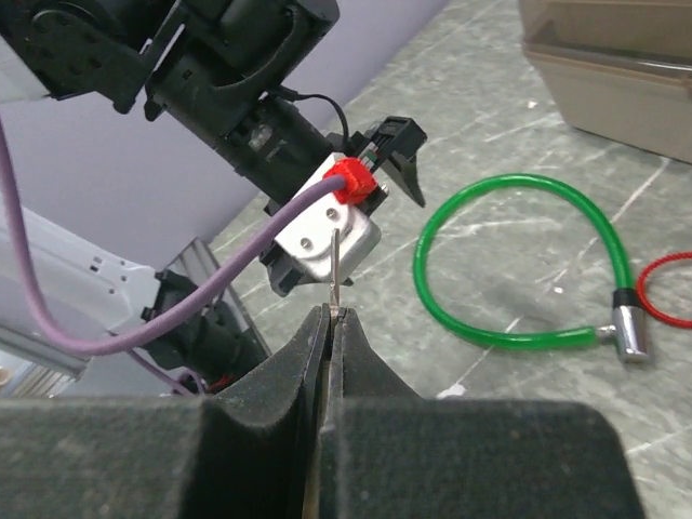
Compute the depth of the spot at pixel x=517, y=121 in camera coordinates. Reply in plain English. The depth is 55.4 cm.
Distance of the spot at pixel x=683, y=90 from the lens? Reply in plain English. 33.0 cm.
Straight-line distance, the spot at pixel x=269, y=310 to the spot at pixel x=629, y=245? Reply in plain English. That's roughly 41.4 cm.
